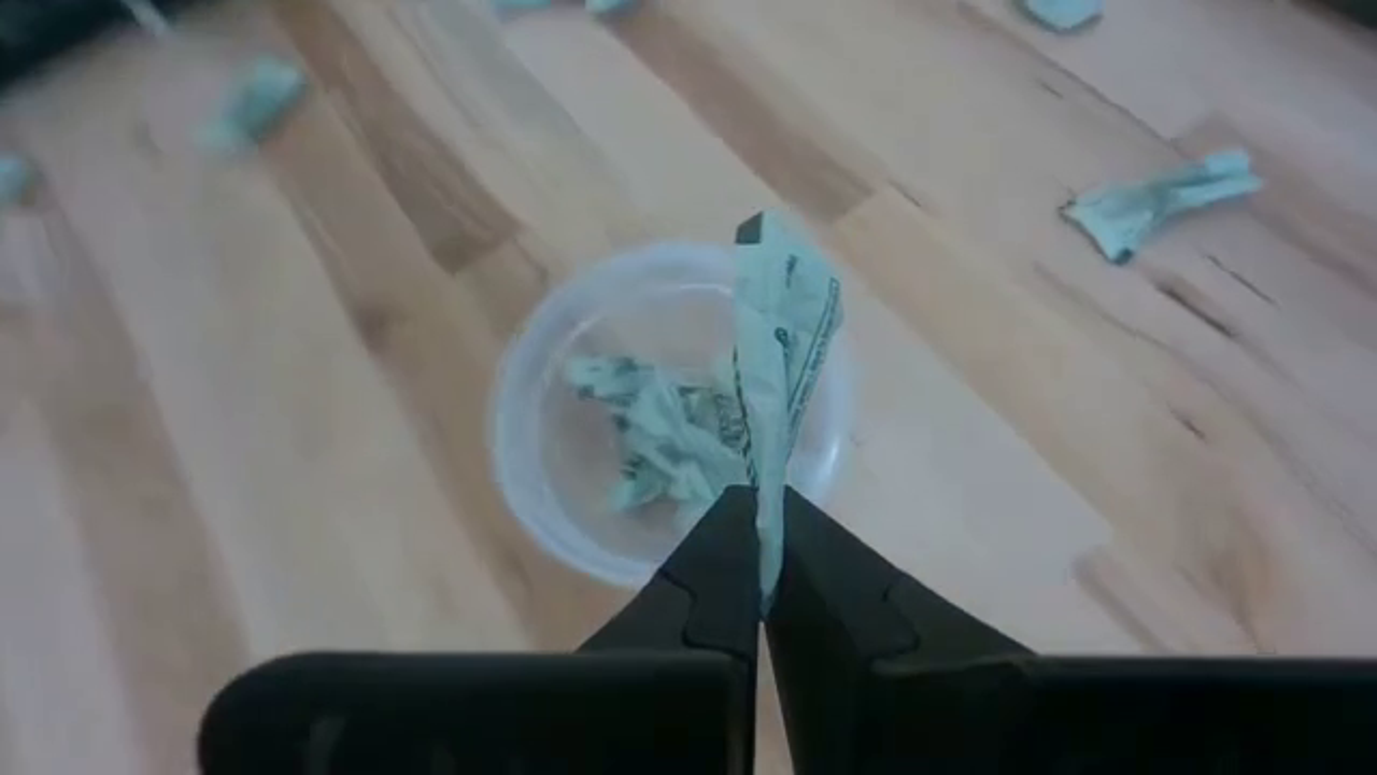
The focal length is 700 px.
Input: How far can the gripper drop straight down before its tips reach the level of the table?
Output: 0.129 m
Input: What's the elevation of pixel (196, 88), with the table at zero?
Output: 0.000 m
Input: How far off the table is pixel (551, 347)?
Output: 0.047 m
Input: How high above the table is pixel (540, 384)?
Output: 0.044 m
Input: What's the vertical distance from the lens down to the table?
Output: 0.238 m
